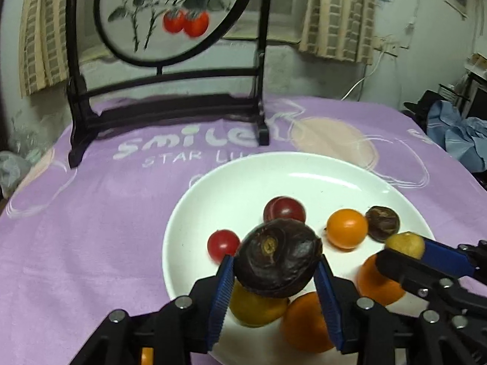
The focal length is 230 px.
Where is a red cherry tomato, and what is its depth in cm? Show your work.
Position in the image: (222, 243)
Endpoints: (208, 252), (237, 235)
Size in the image = √((237 − 208)² + (252 − 235)²) = 34 px
True size ≈ 2.7 cm
Depth = focal length × true size ÷ size in the image = 230 × 2.7 ÷ 34 = 18.3 cm
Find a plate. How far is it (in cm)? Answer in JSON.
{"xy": [230, 197], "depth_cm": 24.0}
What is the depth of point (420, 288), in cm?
9.2
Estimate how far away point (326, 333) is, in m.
0.123
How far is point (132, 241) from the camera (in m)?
0.194
